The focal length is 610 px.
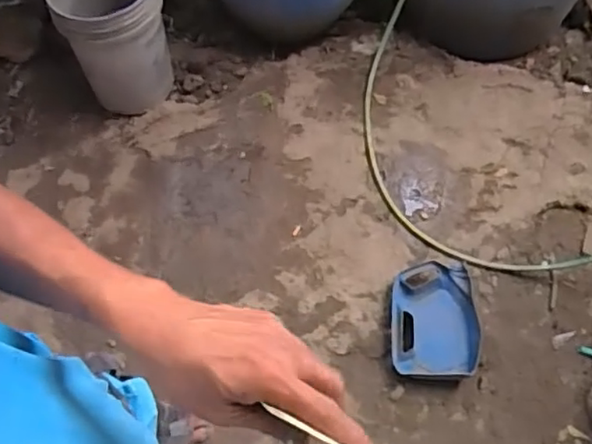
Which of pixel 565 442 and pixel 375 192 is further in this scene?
pixel 375 192

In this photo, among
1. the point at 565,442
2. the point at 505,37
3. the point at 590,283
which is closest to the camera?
the point at 565,442

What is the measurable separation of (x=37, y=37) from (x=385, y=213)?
4.169 ft

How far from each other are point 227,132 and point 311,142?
0.858 feet

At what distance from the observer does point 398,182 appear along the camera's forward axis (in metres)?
1.809

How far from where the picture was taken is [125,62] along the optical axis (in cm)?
162.7

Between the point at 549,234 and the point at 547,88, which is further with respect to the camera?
the point at 547,88

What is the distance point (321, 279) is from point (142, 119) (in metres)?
0.750

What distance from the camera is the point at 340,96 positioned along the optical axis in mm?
1911

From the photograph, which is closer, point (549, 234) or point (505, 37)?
point (549, 234)

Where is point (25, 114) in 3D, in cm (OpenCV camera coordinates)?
(-87.5, -34.7, 188.2)

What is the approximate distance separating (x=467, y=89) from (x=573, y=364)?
34.52 inches

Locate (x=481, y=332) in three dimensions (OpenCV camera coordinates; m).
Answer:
(0.465, 0.278, 1.585)

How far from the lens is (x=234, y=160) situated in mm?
1810

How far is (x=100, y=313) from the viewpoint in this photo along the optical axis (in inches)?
15.18

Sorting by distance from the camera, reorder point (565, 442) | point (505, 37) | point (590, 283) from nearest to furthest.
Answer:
point (565, 442) → point (590, 283) → point (505, 37)

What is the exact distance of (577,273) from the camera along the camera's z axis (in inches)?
68.42

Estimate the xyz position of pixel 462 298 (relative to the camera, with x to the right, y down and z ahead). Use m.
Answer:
(0.435, 0.202, 1.648)

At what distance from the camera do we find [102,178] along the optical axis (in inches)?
72.21

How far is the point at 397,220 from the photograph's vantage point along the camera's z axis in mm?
1753

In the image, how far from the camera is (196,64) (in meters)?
2.024

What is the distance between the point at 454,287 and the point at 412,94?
646 millimetres

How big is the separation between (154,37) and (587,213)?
1.315m
